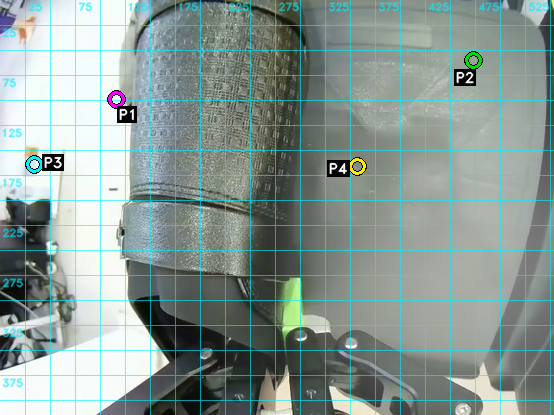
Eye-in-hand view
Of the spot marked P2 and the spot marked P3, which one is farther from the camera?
the spot marked P3
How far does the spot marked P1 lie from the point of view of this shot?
Close to 63.8 inches.
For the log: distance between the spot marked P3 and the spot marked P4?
Roughly 99.5 inches.
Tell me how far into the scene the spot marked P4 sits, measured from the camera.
Its depth is about 7.3 inches.
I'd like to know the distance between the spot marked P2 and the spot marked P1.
Just about 75.8 inches.
